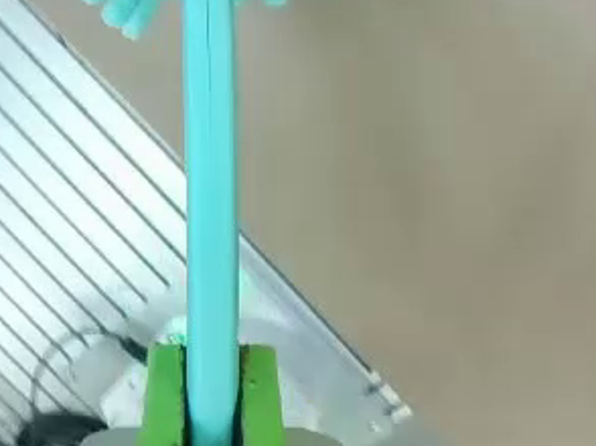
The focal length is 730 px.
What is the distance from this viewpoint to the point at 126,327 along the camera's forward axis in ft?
2.188

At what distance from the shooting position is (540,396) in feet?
1.551

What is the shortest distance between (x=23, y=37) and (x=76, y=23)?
18.6cm

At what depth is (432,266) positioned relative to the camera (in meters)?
0.443

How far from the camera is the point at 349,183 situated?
428mm

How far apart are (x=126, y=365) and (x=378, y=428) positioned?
0.801 ft

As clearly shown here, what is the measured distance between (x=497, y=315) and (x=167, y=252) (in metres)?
0.299

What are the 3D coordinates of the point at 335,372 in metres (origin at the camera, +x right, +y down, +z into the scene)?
(0.035, 0.129, 0.631)

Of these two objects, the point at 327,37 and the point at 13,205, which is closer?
the point at 327,37

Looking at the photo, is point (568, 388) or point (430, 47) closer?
point (430, 47)

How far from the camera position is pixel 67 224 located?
2.073 feet

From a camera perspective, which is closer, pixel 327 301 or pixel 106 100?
pixel 327 301

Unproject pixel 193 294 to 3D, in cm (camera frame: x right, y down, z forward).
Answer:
(-1.8, 1.3, 12.6)

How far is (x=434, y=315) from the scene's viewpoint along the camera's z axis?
45.7 cm

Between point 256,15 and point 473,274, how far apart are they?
0.201 meters

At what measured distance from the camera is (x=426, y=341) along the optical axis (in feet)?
1.529

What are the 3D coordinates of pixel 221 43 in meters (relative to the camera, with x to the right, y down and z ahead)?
(-0.013, -0.031, 0.125)

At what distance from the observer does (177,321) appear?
641 mm

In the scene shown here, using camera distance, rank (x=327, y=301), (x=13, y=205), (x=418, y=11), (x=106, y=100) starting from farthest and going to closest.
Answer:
1. (x=13, y=205)
2. (x=106, y=100)
3. (x=327, y=301)
4. (x=418, y=11)

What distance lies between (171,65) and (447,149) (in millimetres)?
165

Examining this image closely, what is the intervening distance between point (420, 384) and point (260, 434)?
14.97 inches

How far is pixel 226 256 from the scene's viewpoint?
0.414 feet

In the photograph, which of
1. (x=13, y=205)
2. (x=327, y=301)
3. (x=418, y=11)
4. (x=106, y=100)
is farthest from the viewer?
(x=13, y=205)
